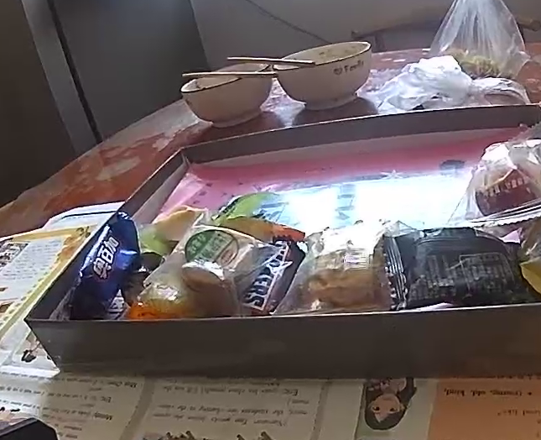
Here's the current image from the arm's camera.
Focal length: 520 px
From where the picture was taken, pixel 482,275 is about 20 centimetres away.
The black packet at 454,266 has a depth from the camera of 20 centimetres.
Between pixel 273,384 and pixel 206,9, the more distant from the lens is pixel 206,9.
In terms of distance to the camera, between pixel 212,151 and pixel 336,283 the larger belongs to pixel 212,151.
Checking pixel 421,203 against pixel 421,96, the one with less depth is pixel 421,203.
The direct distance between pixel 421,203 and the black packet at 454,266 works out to 11 centimetres.
